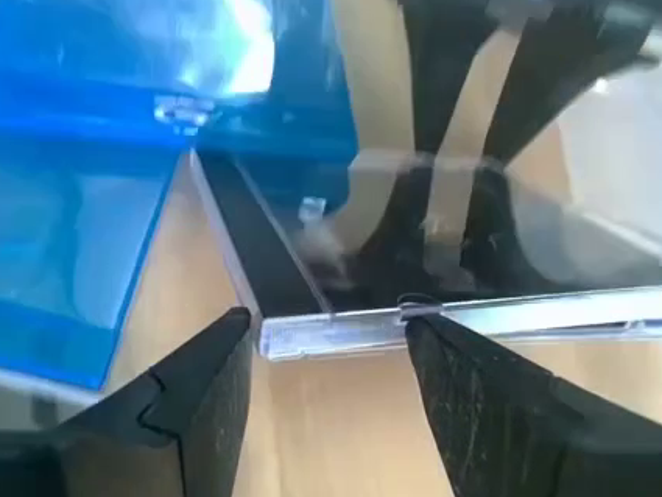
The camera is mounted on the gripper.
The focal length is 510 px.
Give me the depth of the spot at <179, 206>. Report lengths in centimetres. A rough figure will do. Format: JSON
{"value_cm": 19}
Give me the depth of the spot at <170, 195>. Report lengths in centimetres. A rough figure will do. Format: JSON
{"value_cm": 19}
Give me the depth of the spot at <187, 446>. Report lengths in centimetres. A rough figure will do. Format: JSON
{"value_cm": 6}
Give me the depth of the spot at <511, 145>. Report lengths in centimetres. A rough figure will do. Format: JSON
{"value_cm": 23}
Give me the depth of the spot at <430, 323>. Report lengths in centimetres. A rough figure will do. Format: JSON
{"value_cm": 10}
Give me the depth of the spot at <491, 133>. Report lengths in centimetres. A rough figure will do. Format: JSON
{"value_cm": 23}
